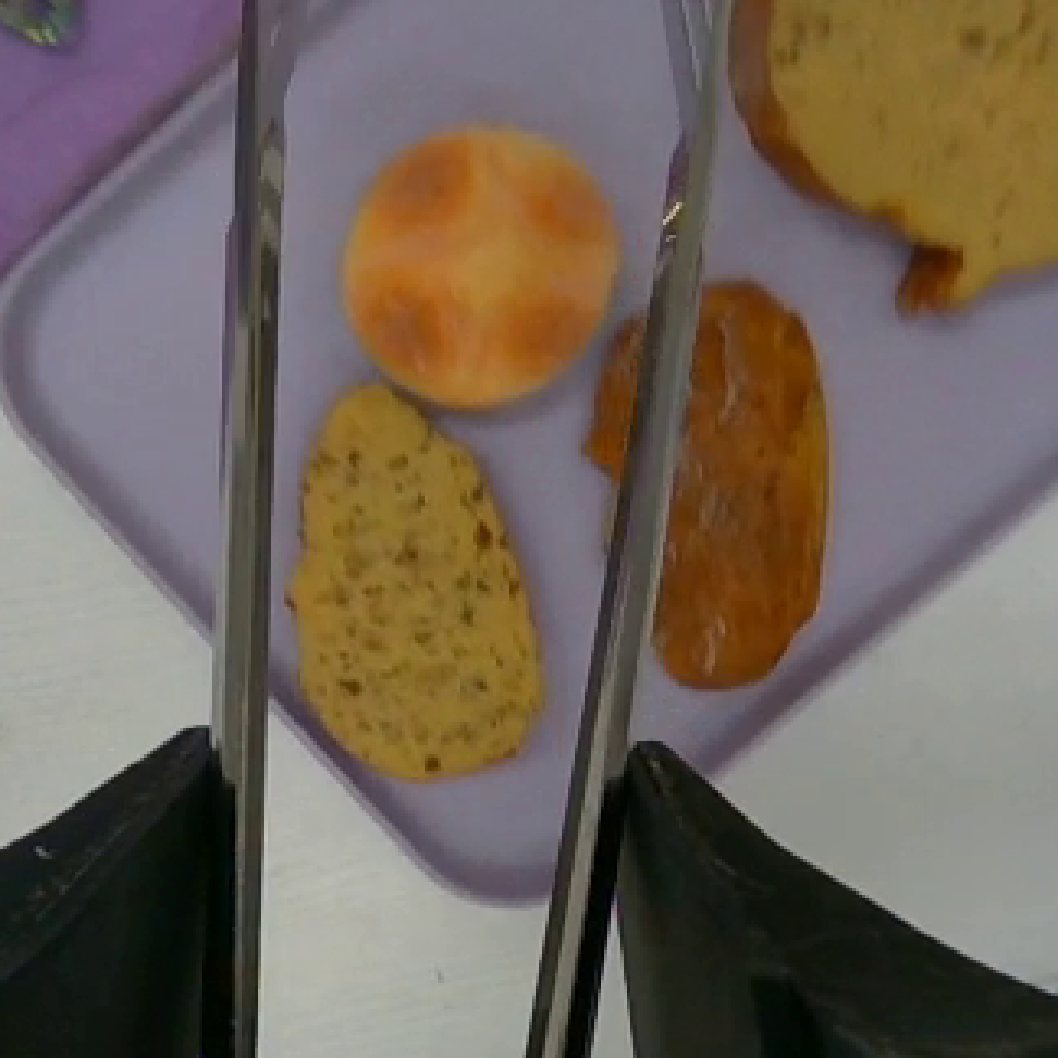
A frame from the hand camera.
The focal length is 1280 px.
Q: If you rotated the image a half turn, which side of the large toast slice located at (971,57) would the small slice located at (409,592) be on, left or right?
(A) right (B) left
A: (A)
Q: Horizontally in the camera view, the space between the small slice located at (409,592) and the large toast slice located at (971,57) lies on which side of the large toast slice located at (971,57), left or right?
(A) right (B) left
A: (B)
